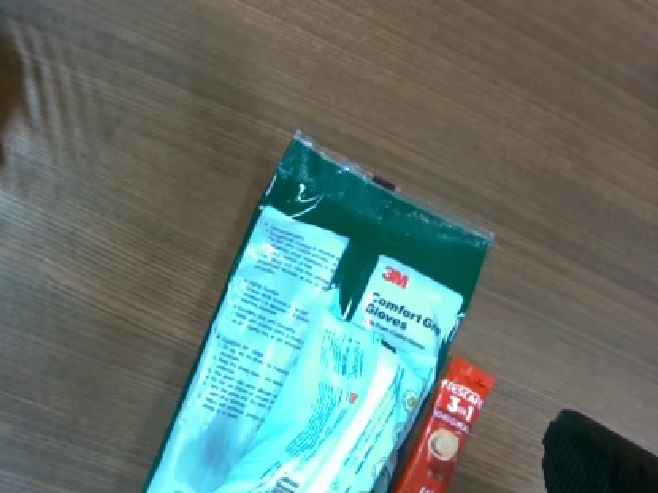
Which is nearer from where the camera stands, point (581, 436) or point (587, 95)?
point (581, 436)

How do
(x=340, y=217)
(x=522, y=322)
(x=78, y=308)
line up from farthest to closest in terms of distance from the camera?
(x=522, y=322) → (x=340, y=217) → (x=78, y=308)

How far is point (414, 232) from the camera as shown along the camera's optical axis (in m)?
0.310

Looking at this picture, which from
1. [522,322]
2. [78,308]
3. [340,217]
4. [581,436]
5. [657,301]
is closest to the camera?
[581,436]

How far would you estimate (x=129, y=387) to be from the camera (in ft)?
0.866

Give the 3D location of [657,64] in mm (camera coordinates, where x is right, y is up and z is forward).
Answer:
(241, 135, 407)

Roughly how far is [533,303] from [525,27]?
0.193m

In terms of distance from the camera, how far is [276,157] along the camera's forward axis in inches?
12.18

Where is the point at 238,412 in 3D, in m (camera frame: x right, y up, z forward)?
(-0.047, -0.086, 0.262)

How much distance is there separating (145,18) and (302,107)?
0.107 meters

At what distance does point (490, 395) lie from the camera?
326mm

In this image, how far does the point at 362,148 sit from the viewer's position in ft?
1.072

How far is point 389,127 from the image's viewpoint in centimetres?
33.4

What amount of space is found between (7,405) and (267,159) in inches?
7.66

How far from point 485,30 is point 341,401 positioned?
0.272 meters

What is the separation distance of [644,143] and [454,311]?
0.205 m

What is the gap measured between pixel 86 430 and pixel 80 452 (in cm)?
1.1

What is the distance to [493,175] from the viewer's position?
0.352m

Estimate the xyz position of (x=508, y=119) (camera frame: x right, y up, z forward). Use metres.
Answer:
(0.119, 0.085, 0.362)

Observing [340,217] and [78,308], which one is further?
[340,217]

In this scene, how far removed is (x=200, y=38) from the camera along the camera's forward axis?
12.09 inches

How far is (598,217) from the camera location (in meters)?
0.371

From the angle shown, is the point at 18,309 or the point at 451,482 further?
the point at 451,482
